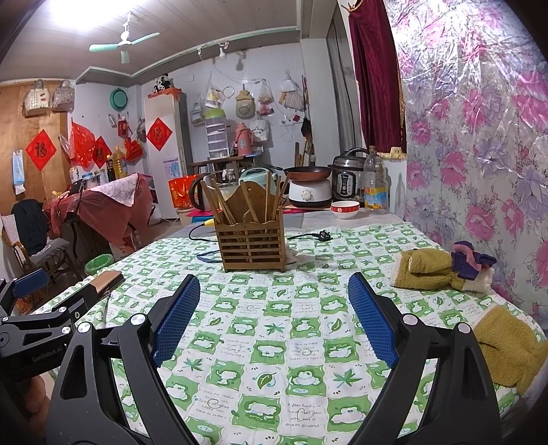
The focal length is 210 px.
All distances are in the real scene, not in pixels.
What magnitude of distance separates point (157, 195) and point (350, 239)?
279.5cm

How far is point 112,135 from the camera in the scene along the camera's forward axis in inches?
84.87

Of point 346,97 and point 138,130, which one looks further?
point 138,130

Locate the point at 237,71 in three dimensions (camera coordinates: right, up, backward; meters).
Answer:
(-0.473, 1.944, -2.185)

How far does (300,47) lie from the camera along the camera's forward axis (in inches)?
76.77

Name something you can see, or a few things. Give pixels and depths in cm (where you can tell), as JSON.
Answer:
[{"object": "red-and-white bowl", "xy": [345, 208], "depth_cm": 80.0}, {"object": "black plug", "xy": [323, 236], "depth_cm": 61.0}, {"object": "blue cord", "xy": [210, 261]}, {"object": "plastic bottle", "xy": [374, 185], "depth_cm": 82.8}]

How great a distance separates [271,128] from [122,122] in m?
2.224

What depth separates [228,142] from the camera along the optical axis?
2.351 metres

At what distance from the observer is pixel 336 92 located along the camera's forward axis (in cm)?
202.8

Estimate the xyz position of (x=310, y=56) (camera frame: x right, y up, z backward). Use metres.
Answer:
(0.428, 1.927, -1.865)

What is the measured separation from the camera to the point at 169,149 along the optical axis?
2.329 meters

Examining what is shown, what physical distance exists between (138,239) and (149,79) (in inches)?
94.24

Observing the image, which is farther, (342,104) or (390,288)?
(342,104)

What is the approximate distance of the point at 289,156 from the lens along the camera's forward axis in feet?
8.331

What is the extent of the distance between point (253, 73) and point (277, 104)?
21.36 inches

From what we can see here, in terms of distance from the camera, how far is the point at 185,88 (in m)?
2.313

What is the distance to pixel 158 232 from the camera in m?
2.353

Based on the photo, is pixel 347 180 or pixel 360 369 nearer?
pixel 360 369
